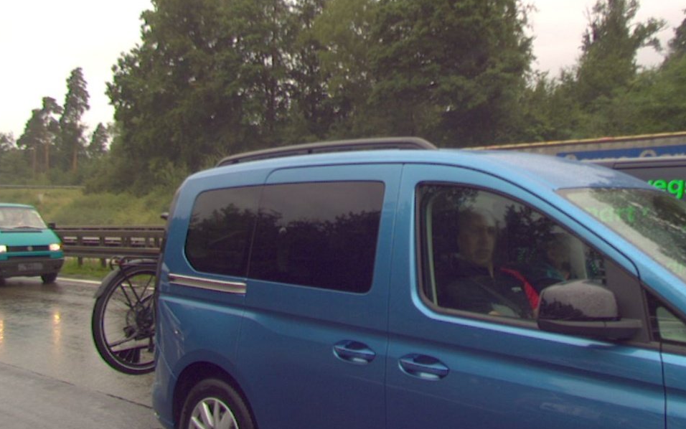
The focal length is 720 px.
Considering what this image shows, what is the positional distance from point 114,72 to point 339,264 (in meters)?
82.2

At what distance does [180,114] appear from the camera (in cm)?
7080

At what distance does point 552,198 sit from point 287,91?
73.6 meters

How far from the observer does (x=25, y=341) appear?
658 inches

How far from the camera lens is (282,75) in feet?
226

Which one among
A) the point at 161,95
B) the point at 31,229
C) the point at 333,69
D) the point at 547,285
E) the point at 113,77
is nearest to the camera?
the point at 547,285

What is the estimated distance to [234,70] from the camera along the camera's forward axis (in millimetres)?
73045

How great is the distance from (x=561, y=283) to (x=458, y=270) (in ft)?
2.25

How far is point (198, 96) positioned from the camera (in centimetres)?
7141

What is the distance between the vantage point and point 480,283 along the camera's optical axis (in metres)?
3.61

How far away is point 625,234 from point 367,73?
60.7m

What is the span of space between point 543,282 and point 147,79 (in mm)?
77674

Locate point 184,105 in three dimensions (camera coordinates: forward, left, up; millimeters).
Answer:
(70275, 15423, 10387)

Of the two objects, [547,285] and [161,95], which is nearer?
[547,285]

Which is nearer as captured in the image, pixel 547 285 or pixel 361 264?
pixel 361 264

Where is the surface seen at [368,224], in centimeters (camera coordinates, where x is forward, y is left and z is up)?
(322, -12, -4)

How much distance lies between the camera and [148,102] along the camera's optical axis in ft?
249

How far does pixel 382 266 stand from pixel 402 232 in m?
0.20

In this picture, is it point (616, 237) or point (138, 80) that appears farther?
point (138, 80)

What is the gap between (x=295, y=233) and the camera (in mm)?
3179

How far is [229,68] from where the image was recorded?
69168 millimetres

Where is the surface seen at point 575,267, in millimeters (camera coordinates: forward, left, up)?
(2476, -809, -177)

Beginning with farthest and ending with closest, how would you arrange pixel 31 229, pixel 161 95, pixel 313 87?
1. pixel 161 95
2. pixel 313 87
3. pixel 31 229
